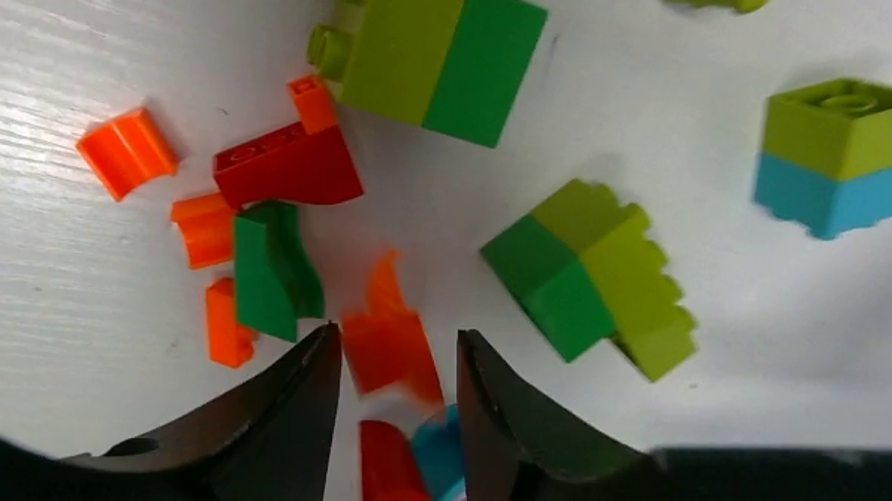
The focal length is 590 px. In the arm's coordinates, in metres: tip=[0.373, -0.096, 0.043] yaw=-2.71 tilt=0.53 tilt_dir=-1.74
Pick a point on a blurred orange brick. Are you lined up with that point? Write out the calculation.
Blurred orange brick: pixel (389, 358)
Going straight down, the gripper lands at: (383, 312)
Error right in the image ≈ -0.001 m
Error up in the image ≈ -0.011 m
Image right, in the arm's axes = (cos(yaw), sin(yaw)) = (cos(-2.71), sin(-2.71)) = (-0.908, -0.418)
Image up, in the arm's axes = (-sin(yaw), cos(yaw)) = (0.418, -0.908)
Move = error right * image right + error up * image up = -0.001 * (-0.908, -0.418) + (-0.011) * (0.418, -0.908) = (-0.004, 0.010) m
Goal = tip + move = (0.373, -0.096) + (-0.004, 0.010) = (0.369, -0.086) m
Length of the move = sqrt((-0.004)^2 + 0.010^2) = 0.011 m
Lined up (within 0.02 m)? 0.011 < 0.02, so yes
